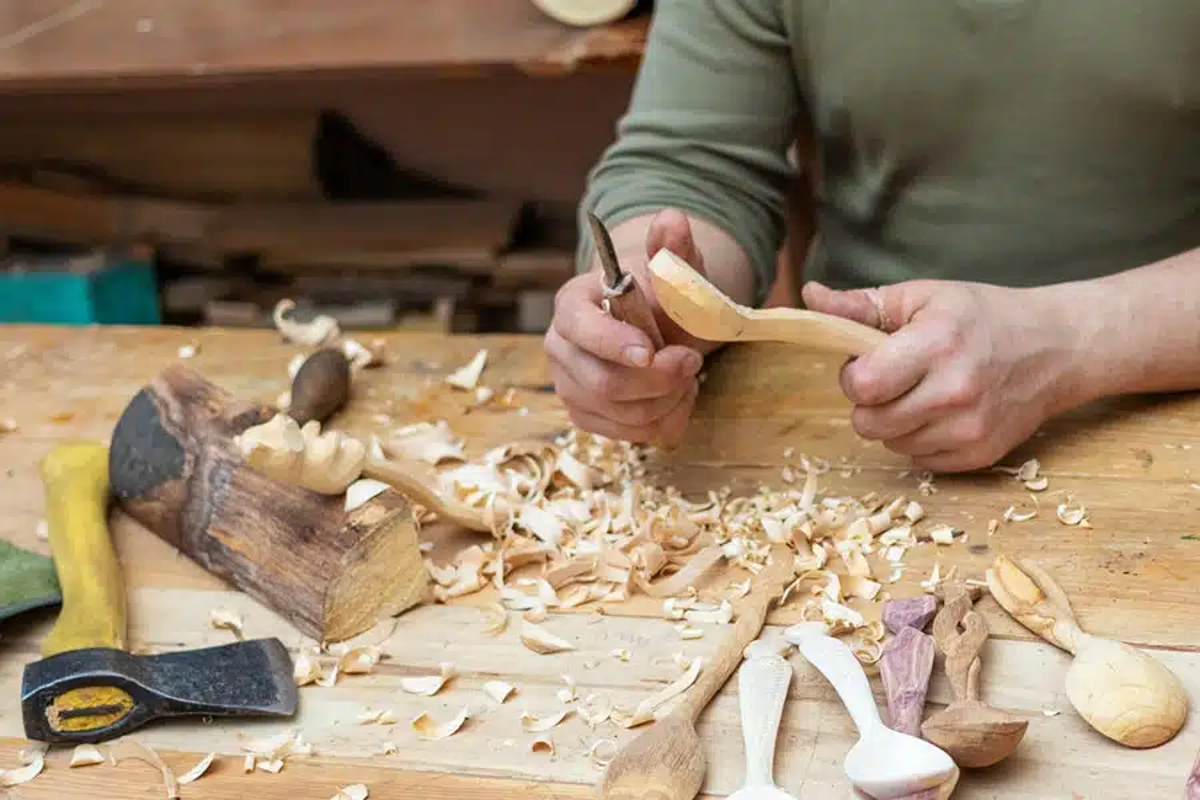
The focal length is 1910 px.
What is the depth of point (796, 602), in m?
0.95
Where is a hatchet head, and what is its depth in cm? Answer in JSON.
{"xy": [152, 690], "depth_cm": 89.8}
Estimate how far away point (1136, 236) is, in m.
1.18
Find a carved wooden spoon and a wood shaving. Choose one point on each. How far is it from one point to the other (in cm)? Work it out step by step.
Carved wooden spoon: at (746, 320), depth ~ 93.8 cm
Wood shaving: at (659, 698), depth ~ 88.9 cm
Difference in the image plane ~ 18.3 cm
Depth difference = 93.8 - 88.9 = 4.9 cm
Straight-line distance = sqrt(difference in the image plane**2 + depth difference**2) = sqrt(18.3**2 + 4.9**2) = 18.9 cm
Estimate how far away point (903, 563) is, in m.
0.97
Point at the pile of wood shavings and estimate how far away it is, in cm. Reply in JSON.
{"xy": [666, 538], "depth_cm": 100.3}
